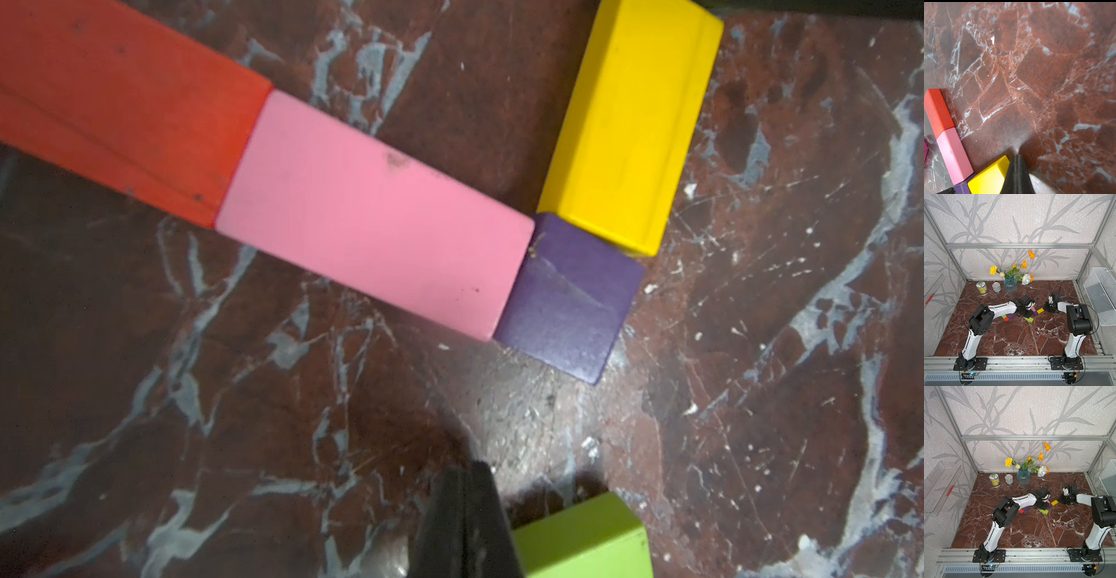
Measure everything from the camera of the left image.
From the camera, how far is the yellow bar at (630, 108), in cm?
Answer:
8.9 centimetres.
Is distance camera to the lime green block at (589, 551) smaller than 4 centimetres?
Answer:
Nope
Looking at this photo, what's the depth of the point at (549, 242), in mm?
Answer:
The point at (549, 242) sits about 86 millimetres away.
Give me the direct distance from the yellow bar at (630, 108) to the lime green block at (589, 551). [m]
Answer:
Looks like 0.102 metres.
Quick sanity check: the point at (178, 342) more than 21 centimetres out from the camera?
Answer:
Nope
